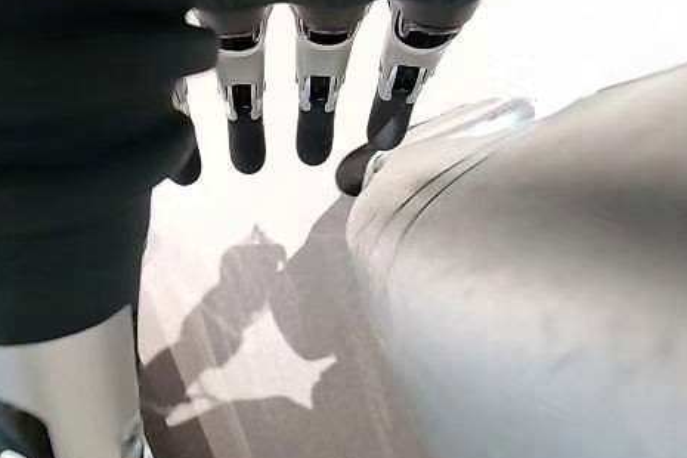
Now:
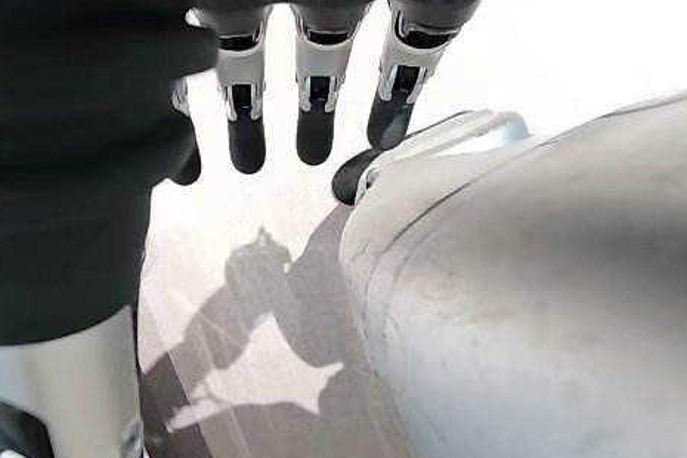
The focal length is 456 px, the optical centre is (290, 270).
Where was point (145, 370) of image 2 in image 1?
[145, 362]
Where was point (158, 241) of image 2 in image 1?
[159, 232]
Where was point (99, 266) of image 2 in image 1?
on the gripper
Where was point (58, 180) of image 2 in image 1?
on the gripper
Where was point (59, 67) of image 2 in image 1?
on the gripper
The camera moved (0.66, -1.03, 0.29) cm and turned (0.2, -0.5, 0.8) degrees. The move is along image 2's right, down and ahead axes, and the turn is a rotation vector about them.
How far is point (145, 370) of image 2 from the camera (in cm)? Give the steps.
In image 1: (145, 362)
Lens distortion: small
Without the rotation = (145, 362) rotated by (-0.2, 0.5, -0.8) degrees = (151, 365)
Parallax in x = 151 - 145 = 6 px, too small to triangulate
Depth by eye ≈ 85.2 cm
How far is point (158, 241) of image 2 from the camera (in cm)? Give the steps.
In image 1: (159, 232)
Lens distortion: small
Without the rotation = (159, 232) rotated by (-0.2, 0.5, -0.8) degrees = (163, 235)
Parallax in y = 235 - 241 = -6 px, too small to triangulate
Depth by eye ≈ 78.8 cm
